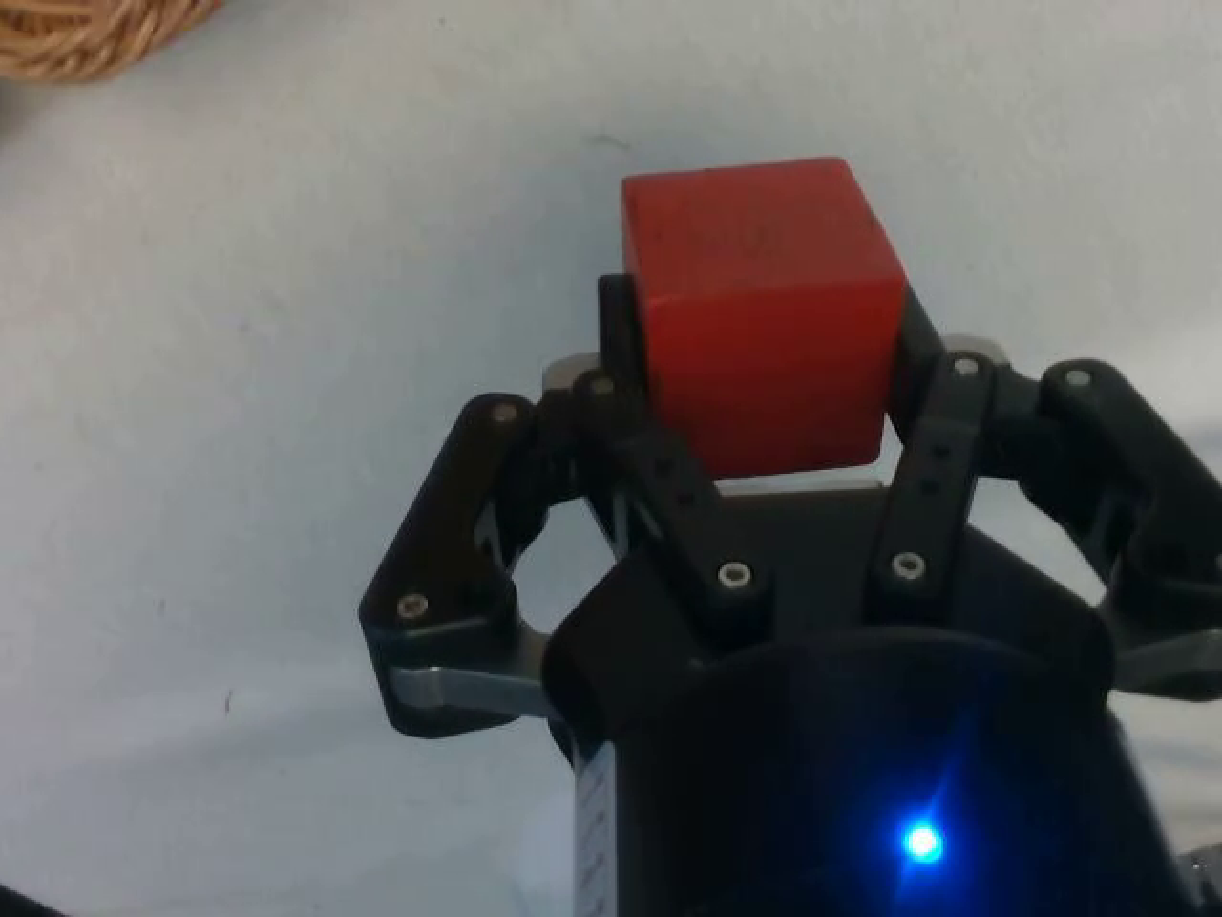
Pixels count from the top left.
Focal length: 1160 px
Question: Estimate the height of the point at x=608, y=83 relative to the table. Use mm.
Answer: 0 millimetres

